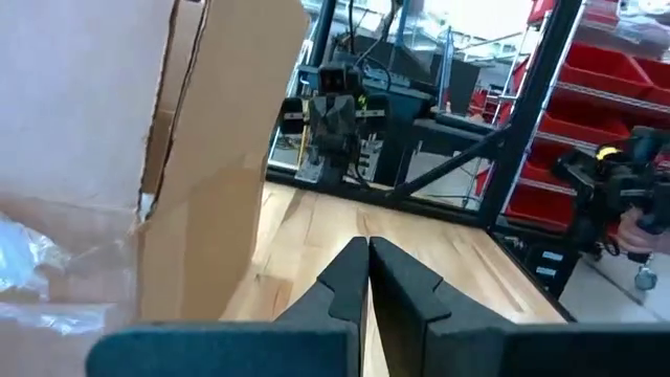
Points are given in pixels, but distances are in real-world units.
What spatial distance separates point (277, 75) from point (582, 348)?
0.290m

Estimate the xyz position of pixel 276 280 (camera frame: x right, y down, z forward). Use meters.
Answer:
(-0.067, 0.097, 0.371)

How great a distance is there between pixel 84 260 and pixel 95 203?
3.1cm

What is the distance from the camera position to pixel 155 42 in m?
0.142

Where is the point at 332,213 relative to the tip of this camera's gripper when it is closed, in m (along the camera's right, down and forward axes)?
(-0.020, 0.017, 0.472)

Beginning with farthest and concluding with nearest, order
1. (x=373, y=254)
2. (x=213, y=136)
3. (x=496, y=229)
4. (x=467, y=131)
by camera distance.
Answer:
(x=467, y=131)
(x=496, y=229)
(x=213, y=136)
(x=373, y=254)

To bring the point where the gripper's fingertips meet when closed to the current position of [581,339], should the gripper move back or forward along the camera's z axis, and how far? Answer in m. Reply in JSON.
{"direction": "back", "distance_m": 0.075}

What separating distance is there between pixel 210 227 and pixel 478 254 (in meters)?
0.456

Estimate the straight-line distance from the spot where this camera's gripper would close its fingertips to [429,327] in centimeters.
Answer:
5.3

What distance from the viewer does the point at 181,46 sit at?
0.481ft

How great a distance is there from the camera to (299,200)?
59.9 centimetres

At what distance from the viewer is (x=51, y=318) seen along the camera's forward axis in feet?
0.549

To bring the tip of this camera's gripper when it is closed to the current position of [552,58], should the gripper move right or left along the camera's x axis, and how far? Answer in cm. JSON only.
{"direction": "right", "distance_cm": 41.1}

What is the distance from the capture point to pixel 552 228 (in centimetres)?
78.7

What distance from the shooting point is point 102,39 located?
14.1cm

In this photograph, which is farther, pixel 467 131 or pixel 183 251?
pixel 467 131

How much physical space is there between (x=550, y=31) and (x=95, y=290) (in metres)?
0.802

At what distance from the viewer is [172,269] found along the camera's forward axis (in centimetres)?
20.0

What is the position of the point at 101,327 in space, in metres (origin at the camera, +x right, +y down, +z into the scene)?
(-0.122, 0.070, 0.172)

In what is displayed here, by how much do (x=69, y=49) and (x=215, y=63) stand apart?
0.059m

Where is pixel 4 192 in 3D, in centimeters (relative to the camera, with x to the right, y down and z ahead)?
(-15.3, 0.0, 15.4)

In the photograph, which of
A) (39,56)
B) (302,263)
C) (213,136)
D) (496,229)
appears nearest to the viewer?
(39,56)

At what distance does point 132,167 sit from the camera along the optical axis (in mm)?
154

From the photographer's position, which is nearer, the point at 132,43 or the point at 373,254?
the point at 373,254

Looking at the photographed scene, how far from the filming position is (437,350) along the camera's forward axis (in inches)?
2.14

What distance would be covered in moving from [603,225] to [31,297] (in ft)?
3.122
